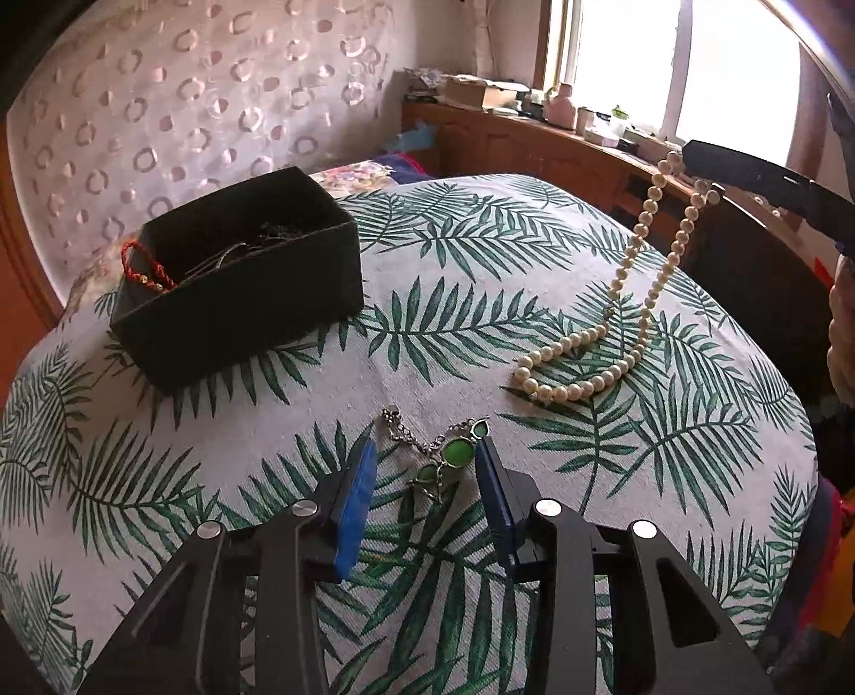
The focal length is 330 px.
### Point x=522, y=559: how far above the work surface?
0.049 meters

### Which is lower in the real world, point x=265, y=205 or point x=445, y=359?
point x=445, y=359

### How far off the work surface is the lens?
0.124 meters

